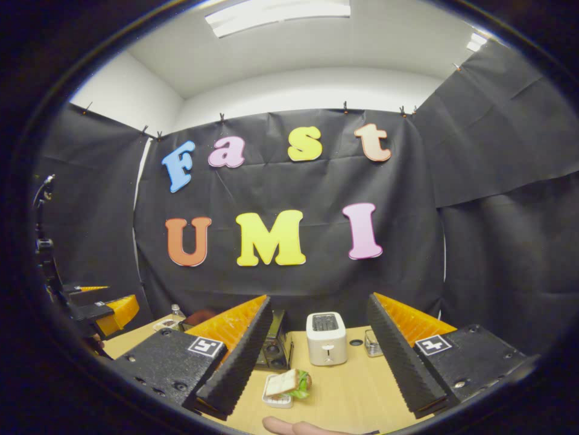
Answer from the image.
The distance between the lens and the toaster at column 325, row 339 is four hundred fifty-one millimetres.
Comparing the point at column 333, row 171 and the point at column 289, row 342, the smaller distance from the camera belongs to the point at column 289, row 342.
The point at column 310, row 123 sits nine hundred ninety millimetres from the camera.
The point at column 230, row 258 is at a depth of nine hundred fifty-five millimetres.
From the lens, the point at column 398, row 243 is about eight hundred thirty-one millimetres away.
